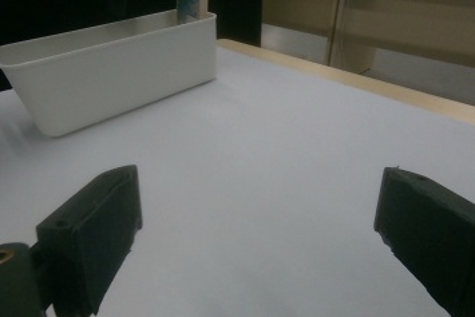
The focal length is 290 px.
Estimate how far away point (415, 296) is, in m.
0.185
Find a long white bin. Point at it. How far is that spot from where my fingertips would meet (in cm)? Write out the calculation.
Where the fingertips would meet: at (254, 177), depth: about 11.2 cm
Long white bin: at (86, 74), depth: about 34.0 cm
Forward = object depth - fingertip depth = 34.0 - 11.2 = 22.8 cm
Right of the fingertips: about -17.9 cm
Down from the fingertips: about -10.8 cm
Total distance = sqrt(forward^2 + right^2 + down^2) = sqrt(22.8^2 + (-17.9)^2 + (-10.8)^2) = 30.9 cm
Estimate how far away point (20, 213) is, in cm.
26.1
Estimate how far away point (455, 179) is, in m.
0.266
